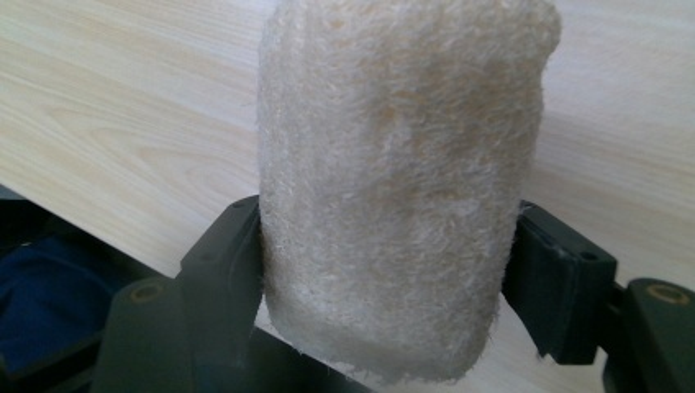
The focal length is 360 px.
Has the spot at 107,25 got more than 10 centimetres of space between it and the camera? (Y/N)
Y

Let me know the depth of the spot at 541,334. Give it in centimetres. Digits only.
7.8

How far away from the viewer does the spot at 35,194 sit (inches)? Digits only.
10.2

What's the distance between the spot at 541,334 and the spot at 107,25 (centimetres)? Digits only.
25.9

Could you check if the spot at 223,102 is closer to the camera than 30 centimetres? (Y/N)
Y

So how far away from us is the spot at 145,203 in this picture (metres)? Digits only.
0.224

